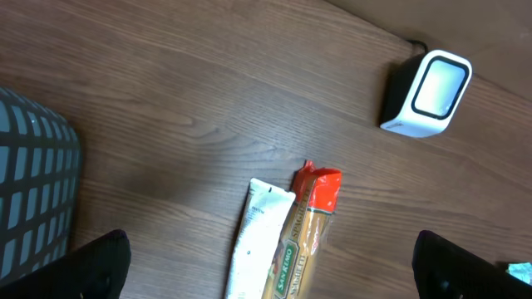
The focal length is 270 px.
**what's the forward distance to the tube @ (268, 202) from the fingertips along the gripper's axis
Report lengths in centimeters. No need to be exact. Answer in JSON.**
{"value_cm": 24}

